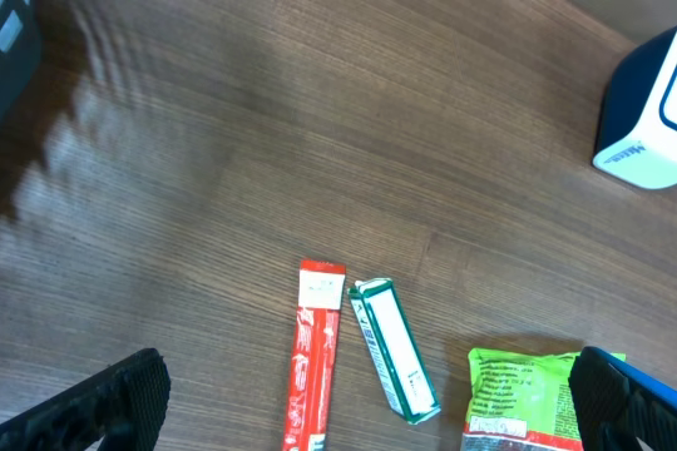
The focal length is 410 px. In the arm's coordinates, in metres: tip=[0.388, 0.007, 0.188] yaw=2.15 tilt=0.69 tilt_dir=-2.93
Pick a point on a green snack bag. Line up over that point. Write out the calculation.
Green snack bag: pixel (519, 415)
Spot straight below the gripper: (287, 322)
Gap right in the picture: about 0.173 m
Gap up in the picture: about -0.069 m
Picture right, in the arm's axes = (cos(yaw), sin(yaw)) = (cos(2.15), sin(2.15)) = (-0.547, 0.837)
Picture up, in the arm's axes = (-sin(yaw), cos(yaw)) = (-0.837, -0.547)
Move = gap right * picture right + gap up * picture up = 0.173 * (-0.547, 0.837) + (-0.069) * (-0.837, -0.547) = (-0.037, 0.183) m
Target = tip + move = (0.388, 0.007) + (-0.037, 0.183) = (0.351, 0.190) m
Length of the move = sqrt((-0.037)^2 + 0.183^2) = 0.187 m
Lined up already (within 0.02 m)? 0.187 >= 0.02, so no
